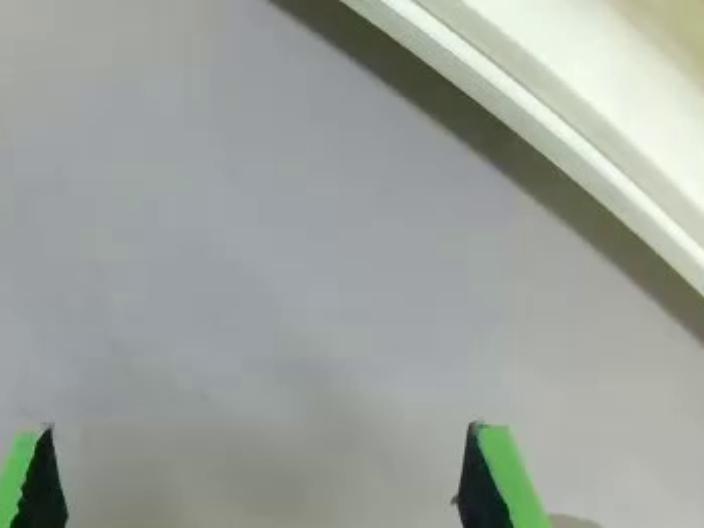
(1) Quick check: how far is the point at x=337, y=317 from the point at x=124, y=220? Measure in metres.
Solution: 0.083 m
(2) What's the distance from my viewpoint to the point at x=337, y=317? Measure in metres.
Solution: 0.261 m
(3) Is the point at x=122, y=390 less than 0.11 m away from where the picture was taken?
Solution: no
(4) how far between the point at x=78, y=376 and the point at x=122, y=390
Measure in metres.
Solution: 0.016 m
